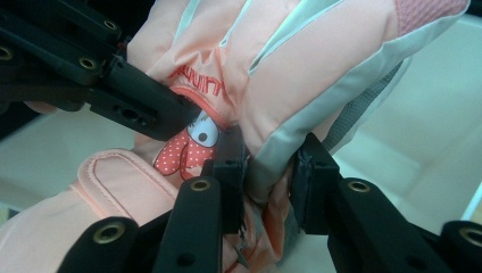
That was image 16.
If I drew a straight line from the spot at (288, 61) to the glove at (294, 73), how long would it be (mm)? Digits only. 4
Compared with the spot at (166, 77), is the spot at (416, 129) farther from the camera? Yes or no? Yes.
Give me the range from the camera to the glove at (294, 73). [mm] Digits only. 75
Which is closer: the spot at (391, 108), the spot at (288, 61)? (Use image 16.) spot at (288, 61)
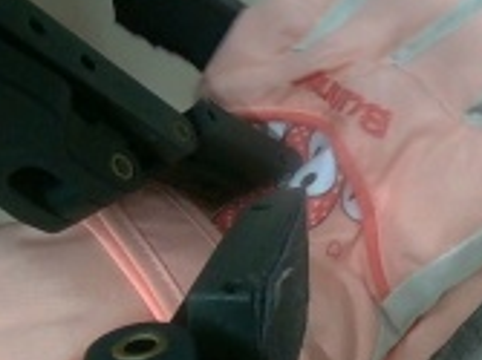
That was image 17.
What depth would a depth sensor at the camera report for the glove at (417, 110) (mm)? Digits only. 148
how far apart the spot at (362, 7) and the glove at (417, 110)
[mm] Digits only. 41
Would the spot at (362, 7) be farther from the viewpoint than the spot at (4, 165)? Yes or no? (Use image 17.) Yes.
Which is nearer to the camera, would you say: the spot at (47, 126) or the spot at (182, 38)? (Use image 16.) spot at (182, 38)
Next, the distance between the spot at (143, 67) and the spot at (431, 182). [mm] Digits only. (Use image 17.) 148
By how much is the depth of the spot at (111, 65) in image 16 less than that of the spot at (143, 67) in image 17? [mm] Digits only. 163
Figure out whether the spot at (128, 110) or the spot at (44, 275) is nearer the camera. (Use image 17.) spot at (128, 110)
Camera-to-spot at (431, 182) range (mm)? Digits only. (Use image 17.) 141
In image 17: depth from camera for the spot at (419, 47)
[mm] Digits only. 163
